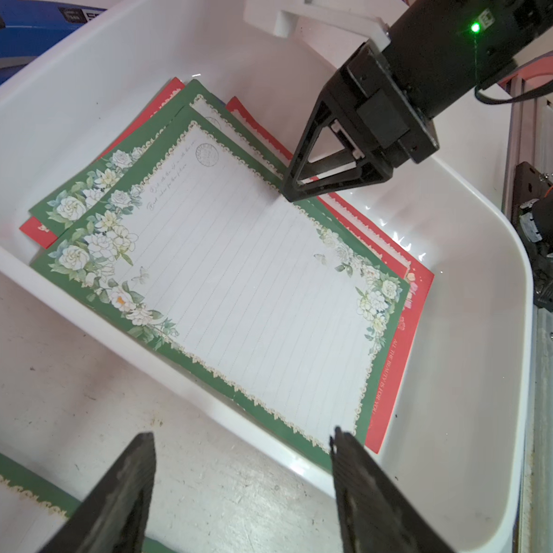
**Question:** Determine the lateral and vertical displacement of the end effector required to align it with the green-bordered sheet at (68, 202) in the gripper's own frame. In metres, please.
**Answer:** 0.119 metres to the left and 0.033 metres up

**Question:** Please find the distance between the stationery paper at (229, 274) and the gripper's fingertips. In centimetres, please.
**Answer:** 15.5 centimetres

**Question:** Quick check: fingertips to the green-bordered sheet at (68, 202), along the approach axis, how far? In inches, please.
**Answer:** 5.9 inches

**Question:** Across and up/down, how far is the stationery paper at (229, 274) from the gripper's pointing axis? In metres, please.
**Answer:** 0.010 metres to the left and 0.020 metres down

